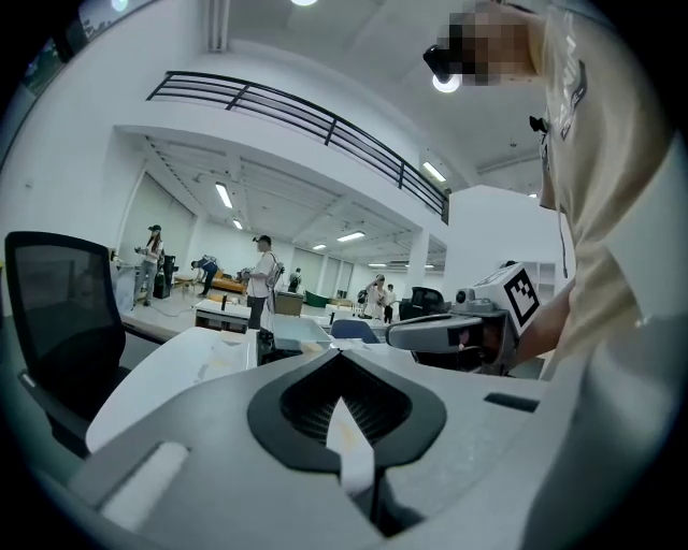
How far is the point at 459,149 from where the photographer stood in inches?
140.23

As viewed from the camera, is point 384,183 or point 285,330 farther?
point 384,183

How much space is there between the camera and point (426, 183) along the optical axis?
3.11 metres

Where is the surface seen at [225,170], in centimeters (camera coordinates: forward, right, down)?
(230.4, -213.8, -185.3)

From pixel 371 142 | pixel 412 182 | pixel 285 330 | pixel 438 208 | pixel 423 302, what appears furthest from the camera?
pixel 438 208

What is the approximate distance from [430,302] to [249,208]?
478.2 cm

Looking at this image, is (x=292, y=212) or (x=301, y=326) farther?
(x=292, y=212)

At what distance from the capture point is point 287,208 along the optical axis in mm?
3756

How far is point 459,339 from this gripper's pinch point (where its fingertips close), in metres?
0.13

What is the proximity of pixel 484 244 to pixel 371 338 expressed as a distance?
3.05 metres

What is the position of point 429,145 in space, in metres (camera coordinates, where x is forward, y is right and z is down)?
(3.219, 2.194, -3.195)

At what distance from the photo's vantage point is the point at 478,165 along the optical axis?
3.95 meters

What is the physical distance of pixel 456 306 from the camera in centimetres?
21.8

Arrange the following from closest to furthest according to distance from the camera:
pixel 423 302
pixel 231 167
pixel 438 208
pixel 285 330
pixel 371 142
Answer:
pixel 285 330 → pixel 423 302 → pixel 231 167 → pixel 371 142 → pixel 438 208

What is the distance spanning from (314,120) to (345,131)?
526 millimetres

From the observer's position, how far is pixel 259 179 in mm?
2587

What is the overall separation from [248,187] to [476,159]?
6.52 m

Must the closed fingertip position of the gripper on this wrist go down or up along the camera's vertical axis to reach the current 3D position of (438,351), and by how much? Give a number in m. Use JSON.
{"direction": "down", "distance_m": 0.036}

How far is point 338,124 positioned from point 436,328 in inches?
125.78

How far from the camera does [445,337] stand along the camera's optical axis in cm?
15.4

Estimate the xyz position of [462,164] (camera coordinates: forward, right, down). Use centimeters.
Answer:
(379.0, 368.4, -328.3)

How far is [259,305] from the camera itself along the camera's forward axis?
88.97 inches

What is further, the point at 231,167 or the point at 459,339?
the point at 231,167

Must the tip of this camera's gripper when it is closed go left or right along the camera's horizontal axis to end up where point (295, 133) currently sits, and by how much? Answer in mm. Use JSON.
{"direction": "left", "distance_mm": 610}

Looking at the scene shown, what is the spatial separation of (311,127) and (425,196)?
8.467ft

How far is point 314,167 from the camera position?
181.3 centimetres

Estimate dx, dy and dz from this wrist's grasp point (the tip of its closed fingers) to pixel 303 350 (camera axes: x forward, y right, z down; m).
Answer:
(0.256, -0.102, 0.139)
